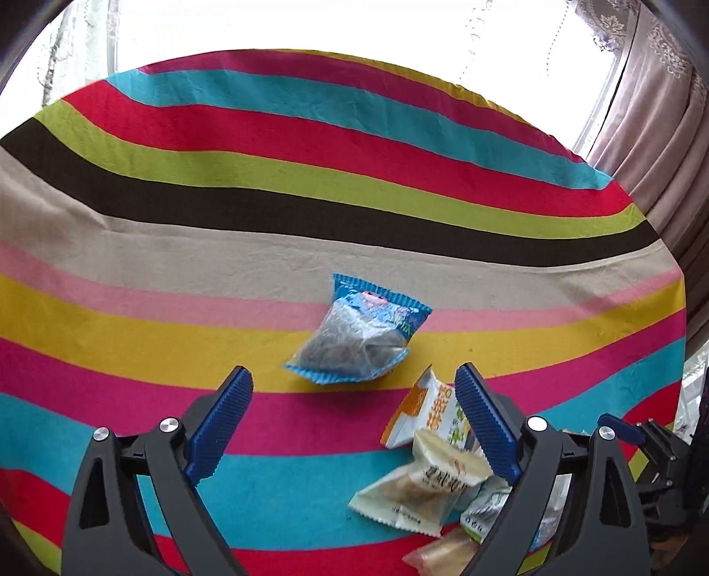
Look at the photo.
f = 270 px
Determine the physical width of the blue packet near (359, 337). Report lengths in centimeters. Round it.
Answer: 5
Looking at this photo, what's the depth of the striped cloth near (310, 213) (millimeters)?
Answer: 243
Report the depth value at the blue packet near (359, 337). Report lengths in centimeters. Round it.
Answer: 16
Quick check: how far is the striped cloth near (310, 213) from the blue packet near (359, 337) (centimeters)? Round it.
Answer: 14
